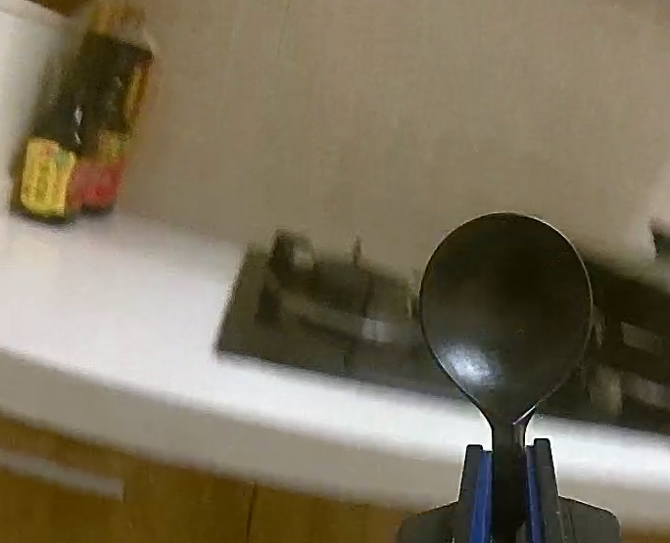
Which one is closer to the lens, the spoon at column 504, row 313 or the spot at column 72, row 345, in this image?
That would be the spoon at column 504, row 313.
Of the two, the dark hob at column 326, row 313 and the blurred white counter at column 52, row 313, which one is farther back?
The dark hob.
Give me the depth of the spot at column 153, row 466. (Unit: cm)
The camera is 42.9 cm from the spot at column 153, row 466.
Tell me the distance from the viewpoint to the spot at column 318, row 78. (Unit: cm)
Roughly 94.9 cm.
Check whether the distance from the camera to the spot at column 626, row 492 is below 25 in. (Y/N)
Y
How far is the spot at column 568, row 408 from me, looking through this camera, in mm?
Its depth is about 598 mm.
